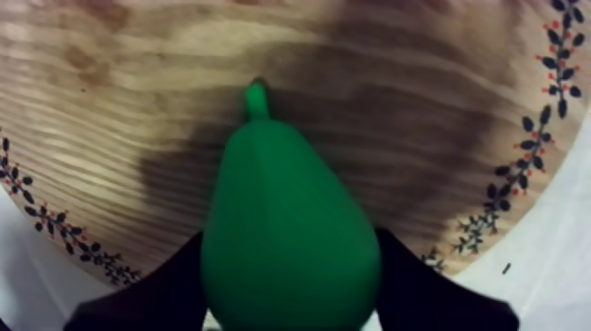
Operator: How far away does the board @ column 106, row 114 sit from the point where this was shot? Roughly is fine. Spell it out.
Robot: five inches
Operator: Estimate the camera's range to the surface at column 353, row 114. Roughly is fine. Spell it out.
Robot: five inches
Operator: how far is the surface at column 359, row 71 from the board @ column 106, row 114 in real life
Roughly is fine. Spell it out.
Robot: four inches
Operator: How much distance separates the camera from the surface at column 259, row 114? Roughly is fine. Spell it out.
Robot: five inches
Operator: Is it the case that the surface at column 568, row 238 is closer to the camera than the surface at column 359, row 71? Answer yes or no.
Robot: no
